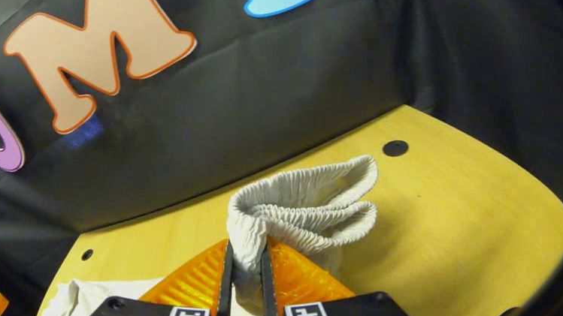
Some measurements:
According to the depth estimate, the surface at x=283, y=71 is 18.1 inches from the camera.
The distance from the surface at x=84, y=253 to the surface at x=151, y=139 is 19.6 inches.
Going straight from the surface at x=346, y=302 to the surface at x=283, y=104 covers 18.3 inches.
